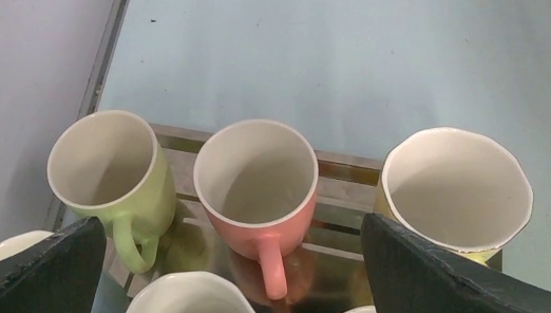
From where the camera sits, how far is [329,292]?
0.355m

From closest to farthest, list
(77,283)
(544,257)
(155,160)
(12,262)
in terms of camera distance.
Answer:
(12,262) < (77,283) < (155,160) < (544,257)

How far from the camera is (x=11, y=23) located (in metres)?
0.406

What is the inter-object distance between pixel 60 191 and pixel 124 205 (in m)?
0.048

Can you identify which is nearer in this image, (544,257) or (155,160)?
(155,160)

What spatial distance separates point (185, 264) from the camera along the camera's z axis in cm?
37.4

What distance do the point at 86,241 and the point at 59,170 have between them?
216 mm

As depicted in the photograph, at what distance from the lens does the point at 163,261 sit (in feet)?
1.233

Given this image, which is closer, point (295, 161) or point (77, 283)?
point (77, 283)

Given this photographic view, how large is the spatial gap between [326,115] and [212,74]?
0.130 m

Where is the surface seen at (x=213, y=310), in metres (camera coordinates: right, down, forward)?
(-0.041, 0.101, 0.293)

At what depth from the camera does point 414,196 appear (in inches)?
13.39

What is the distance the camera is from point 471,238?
31.2 centimetres

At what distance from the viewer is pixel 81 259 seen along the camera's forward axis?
0.401 ft

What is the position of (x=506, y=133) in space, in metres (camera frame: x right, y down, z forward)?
(0.204, -0.020, 0.422)

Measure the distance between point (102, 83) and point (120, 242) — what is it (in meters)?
0.259

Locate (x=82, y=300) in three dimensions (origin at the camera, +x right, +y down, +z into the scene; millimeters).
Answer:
(-55, 41, 123)

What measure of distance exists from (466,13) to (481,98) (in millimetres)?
113

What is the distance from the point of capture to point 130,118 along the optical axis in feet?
1.080

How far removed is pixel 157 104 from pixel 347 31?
0.711 ft

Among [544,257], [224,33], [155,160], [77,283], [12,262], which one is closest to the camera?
[12,262]

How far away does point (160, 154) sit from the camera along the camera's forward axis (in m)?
0.321
